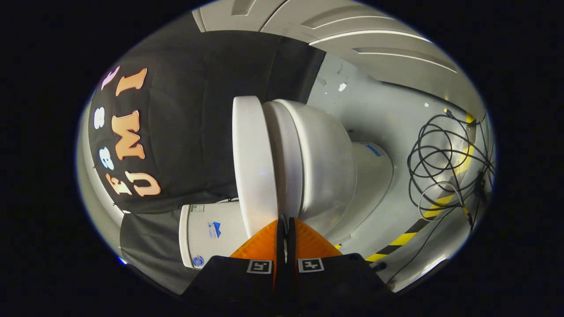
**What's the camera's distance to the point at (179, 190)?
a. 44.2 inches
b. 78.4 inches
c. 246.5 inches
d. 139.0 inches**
a

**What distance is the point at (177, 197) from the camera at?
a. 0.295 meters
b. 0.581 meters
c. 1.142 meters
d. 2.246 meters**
c

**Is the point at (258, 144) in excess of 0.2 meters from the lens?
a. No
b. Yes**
a

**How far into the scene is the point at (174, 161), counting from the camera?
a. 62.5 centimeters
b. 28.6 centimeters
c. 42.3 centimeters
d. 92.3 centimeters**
d

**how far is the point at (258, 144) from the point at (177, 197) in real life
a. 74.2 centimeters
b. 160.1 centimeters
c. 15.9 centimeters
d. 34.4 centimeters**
b

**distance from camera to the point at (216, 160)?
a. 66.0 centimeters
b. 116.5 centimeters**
b

